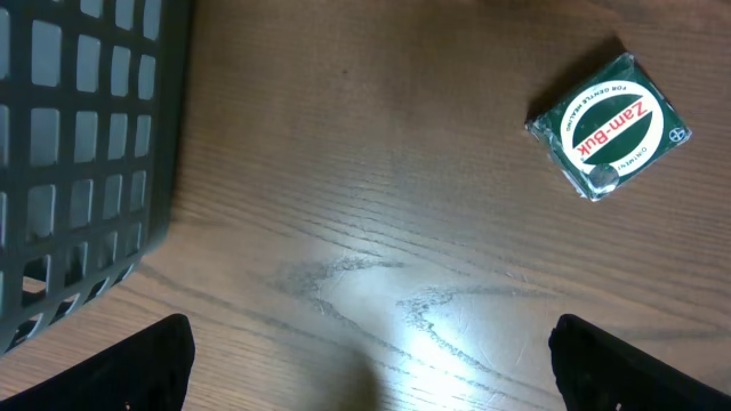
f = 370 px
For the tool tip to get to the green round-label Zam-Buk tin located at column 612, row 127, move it 5.6 inches to the right, 0.8 inches up and 5.6 inches forward.
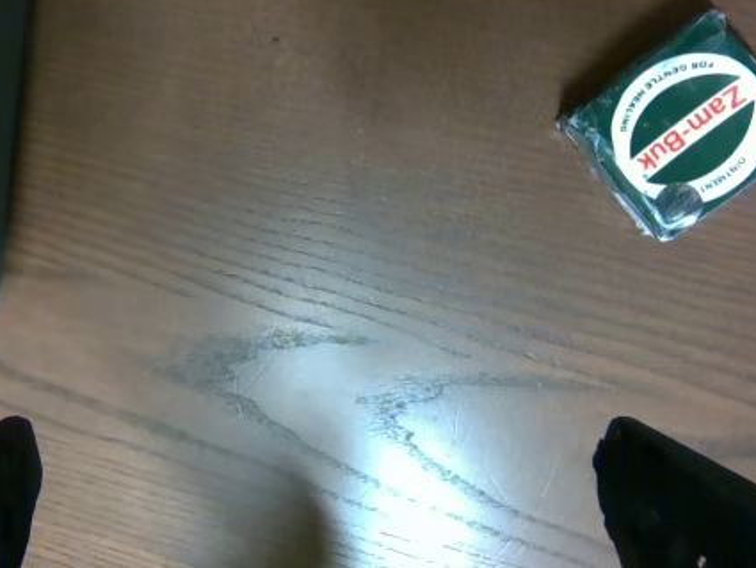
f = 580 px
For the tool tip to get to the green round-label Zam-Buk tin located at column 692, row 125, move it 5.7 inches to the right, 0.7 inches up and 5.6 inches forward.
